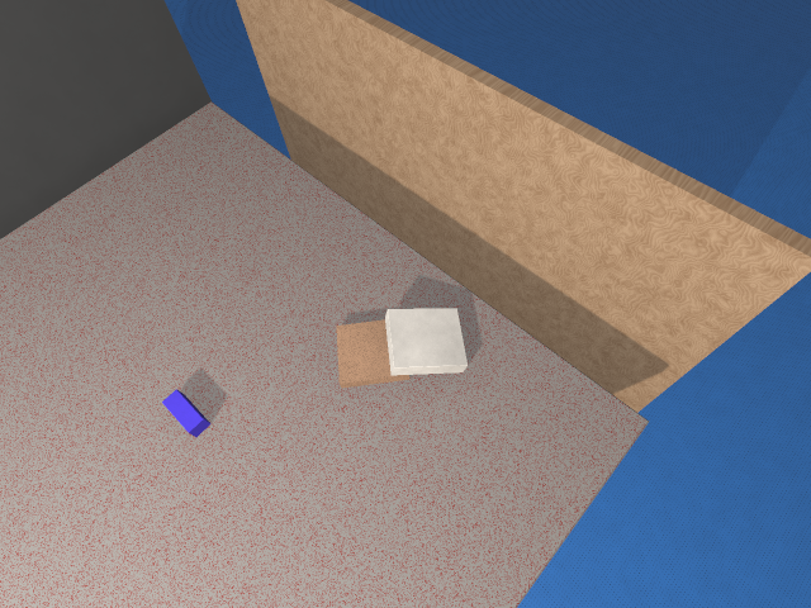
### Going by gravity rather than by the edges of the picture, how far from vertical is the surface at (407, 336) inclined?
About 77 degrees.

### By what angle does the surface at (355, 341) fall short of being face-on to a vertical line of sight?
About 0 degrees.

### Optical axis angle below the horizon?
About 61 degrees.

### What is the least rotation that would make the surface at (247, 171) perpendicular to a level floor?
About 90 degrees.

